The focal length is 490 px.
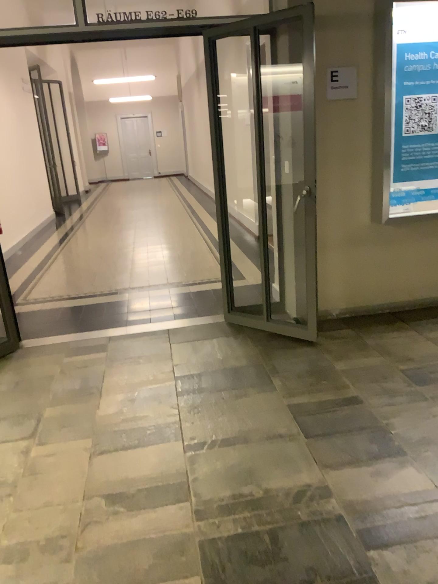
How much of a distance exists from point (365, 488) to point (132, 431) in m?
1.19

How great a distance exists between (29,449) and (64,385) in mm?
661

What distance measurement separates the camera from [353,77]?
3328 mm

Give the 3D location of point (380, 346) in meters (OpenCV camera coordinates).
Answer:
(1.13, 0.42, 3.37)

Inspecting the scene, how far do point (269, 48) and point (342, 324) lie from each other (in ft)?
6.86

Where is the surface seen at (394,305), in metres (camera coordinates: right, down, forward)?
(1.40, 0.16, 3.86)

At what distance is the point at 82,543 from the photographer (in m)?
1.87

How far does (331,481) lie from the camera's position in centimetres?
210

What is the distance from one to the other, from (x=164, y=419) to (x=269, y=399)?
0.60m

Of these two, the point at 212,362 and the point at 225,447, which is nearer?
the point at 225,447

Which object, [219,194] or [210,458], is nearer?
[210,458]

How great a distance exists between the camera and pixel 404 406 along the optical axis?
2598 mm

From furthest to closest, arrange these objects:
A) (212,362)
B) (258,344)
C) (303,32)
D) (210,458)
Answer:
(258,344)
(212,362)
(303,32)
(210,458)

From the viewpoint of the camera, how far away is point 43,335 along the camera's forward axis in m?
3.92

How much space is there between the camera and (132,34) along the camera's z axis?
10.7 feet

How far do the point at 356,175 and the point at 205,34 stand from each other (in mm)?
1422

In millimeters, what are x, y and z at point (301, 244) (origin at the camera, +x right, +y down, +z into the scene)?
(610, -305, 3574)

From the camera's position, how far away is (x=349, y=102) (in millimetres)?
3375

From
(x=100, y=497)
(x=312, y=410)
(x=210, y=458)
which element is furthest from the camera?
(x=312, y=410)

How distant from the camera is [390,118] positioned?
3402 mm

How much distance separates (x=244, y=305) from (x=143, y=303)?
3.34ft

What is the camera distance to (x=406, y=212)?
361cm

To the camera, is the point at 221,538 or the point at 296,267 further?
the point at 296,267
